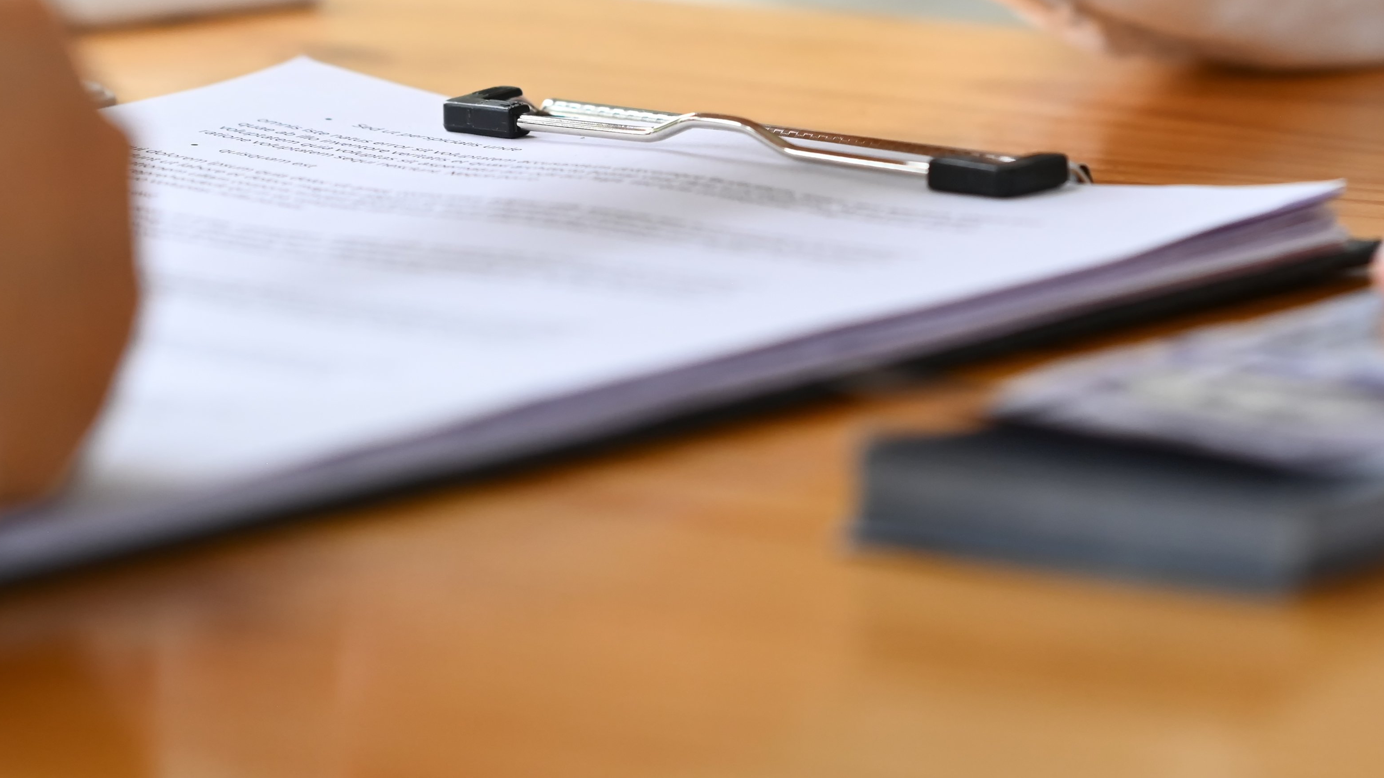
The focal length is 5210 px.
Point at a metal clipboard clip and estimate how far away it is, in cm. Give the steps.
Pixel: (787, 142)
Edges: (442, 107), (1090, 176)
Span in the image = sqrt((1090 - 442)^2 + (176 - 107)^2) = 652 px
Actual span: about 12.1 cm
Distance from the camera = focal length * actual span / span in the image = 5210 * 12.1 / 652 = 96.7 cm
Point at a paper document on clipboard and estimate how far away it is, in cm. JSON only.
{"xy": [536, 300], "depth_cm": 85.9}
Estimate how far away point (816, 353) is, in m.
0.844
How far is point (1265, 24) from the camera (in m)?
1.169
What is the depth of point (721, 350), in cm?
83.2
